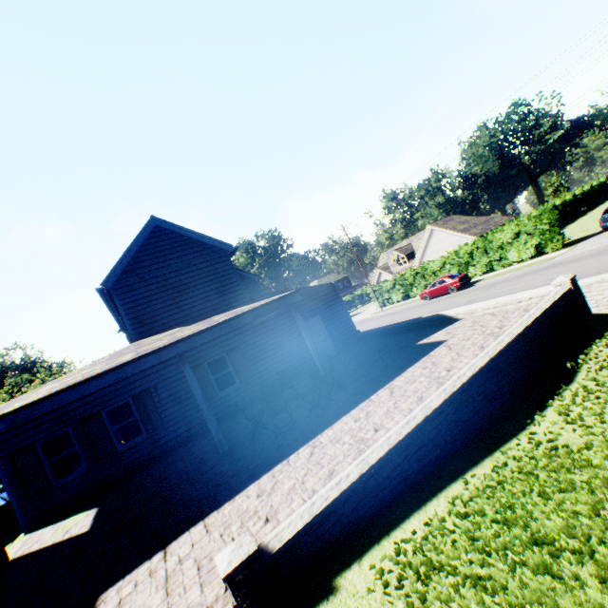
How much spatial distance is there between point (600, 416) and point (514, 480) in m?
1.97

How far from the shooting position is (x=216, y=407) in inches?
515

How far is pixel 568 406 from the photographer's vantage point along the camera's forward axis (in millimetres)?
5223

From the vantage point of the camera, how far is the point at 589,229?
27.1 m

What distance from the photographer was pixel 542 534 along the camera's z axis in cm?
297

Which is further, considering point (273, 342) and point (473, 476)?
point (273, 342)

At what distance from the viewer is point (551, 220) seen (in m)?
23.5

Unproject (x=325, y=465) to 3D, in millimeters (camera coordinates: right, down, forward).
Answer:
(389, 2945, 5527)

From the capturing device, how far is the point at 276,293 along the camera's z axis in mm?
15500

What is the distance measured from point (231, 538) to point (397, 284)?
35.9 meters

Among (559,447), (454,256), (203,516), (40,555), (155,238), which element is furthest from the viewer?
(454,256)

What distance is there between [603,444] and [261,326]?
12.3 meters

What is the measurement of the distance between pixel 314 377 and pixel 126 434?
843 cm

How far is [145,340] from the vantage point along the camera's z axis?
11.3 metres

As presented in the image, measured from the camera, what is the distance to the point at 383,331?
15.0 metres

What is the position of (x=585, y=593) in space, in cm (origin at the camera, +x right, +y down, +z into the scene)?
(225, 231, 243)

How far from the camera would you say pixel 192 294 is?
45.0 ft

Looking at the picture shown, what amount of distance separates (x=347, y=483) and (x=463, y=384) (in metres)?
2.89

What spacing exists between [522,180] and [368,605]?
9634cm

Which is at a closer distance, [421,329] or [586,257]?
[421,329]

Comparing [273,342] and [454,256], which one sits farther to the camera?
[454,256]

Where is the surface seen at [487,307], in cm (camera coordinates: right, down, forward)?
(622, 11, 1028)

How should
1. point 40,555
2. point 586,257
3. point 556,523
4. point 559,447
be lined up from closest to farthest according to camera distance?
point 556,523 < point 559,447 < point 40,555 < point 586,257
